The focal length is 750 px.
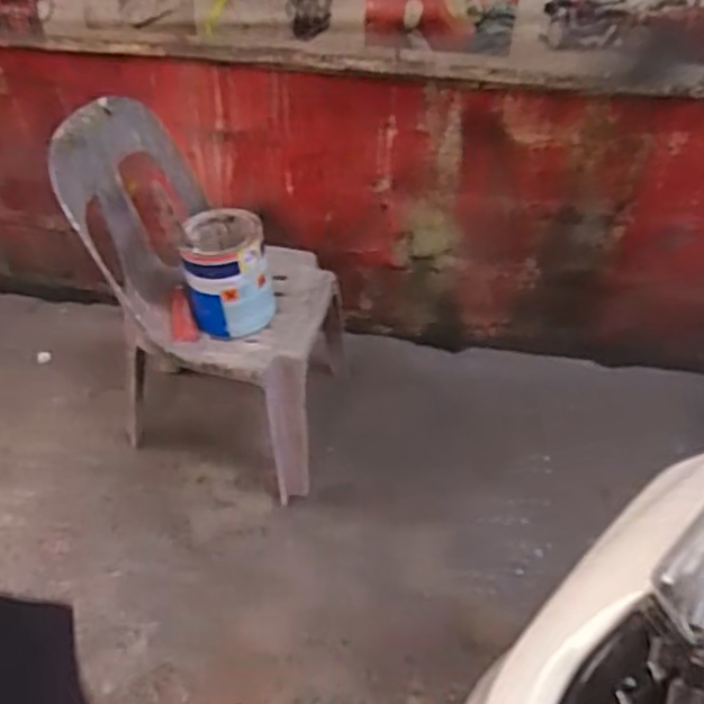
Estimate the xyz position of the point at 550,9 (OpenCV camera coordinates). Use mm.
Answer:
(437, -754, 1647)

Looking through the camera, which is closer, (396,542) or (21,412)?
(396,542)

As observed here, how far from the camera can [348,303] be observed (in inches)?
95.34

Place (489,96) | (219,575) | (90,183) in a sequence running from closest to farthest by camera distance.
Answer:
(90,183), (219,575), (489,96)

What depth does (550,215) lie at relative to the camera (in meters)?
2.169

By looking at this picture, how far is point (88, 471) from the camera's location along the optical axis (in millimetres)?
1777

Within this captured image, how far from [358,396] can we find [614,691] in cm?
135.9

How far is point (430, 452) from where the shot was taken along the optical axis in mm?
1847

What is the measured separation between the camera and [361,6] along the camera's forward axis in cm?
170.8

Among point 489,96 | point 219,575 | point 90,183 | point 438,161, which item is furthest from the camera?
point 438,161

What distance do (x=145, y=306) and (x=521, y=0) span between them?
105.3 centimetres

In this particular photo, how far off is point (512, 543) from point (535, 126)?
103.6cm

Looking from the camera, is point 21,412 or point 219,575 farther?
point 21,412

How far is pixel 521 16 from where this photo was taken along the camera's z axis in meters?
1.660

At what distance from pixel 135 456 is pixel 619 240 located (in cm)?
146.9

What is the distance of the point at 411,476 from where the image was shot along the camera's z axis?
1.790m

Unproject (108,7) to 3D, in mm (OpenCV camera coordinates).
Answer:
(-581, -822, 1785)

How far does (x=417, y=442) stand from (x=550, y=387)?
41.6 cm

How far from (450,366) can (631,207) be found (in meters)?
0.668

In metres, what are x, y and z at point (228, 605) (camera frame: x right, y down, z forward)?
(-0.252, 0.518, 1.529)

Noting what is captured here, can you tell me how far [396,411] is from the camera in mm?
1950

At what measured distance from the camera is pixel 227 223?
1.510 meters

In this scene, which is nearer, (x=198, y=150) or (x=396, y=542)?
(x=396, y=542)
